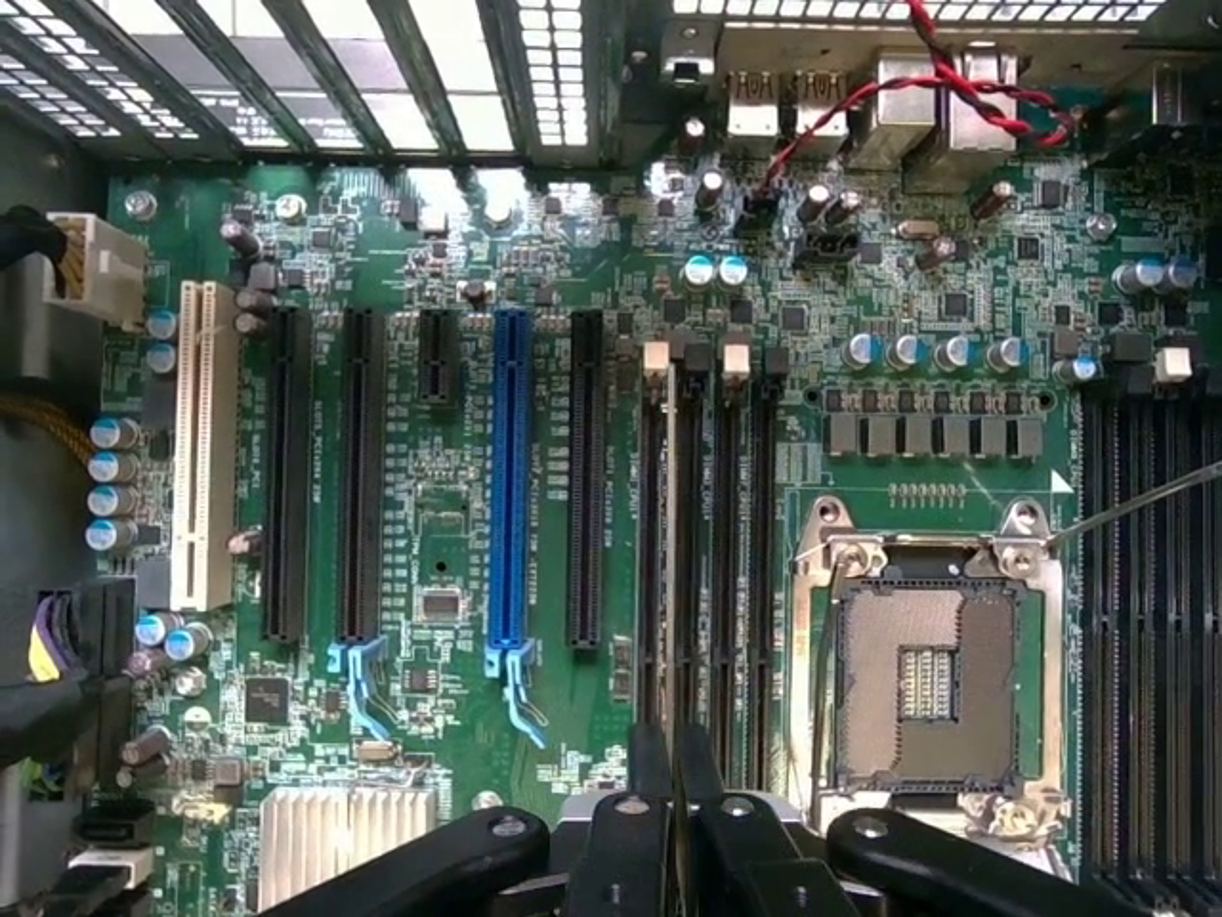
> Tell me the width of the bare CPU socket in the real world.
Somewhere near 4.9 centimetres.
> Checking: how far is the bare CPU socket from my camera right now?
I'd estimate 20.9 centimetres.
